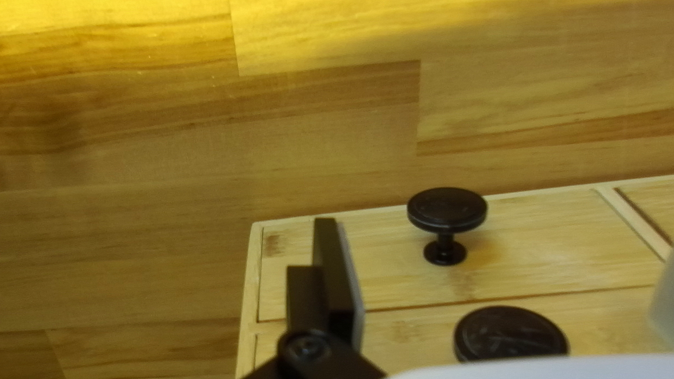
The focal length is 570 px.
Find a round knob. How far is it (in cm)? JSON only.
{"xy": [503, 331], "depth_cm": 16.4}
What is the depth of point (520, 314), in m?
0.169
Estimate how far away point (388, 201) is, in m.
0.278
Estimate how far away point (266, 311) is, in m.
0.224
